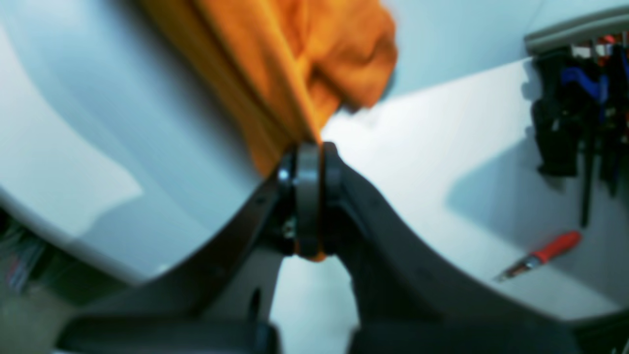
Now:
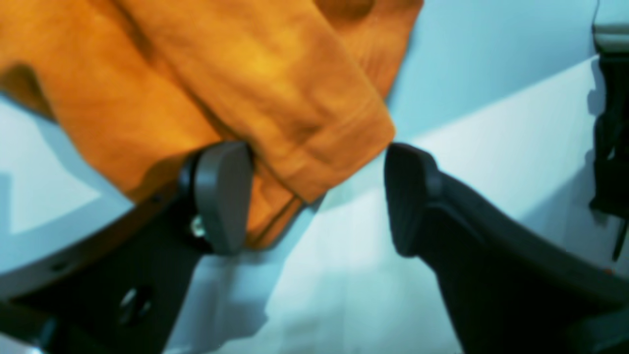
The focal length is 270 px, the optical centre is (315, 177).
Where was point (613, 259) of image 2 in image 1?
[581, 225]
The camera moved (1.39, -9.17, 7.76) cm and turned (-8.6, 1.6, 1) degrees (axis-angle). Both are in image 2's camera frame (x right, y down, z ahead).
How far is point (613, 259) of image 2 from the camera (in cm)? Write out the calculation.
Match in image 1: (581, 225)
Lens distortion: too large to triangulate
Estimated depth ≈ 30.6 cm
